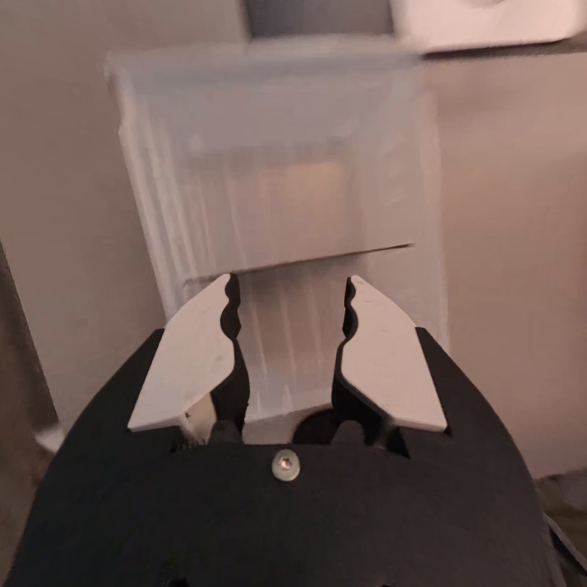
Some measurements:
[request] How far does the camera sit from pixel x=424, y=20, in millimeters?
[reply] About 263 mm
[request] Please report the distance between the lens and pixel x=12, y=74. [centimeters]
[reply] About 22.3 cm
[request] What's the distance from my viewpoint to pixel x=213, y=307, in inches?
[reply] About 4.0 in
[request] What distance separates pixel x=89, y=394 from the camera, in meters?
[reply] About 0.268 m
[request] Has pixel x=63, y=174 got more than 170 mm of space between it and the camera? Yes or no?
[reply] Yes
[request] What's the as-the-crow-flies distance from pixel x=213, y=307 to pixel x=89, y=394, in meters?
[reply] About 0.273 m
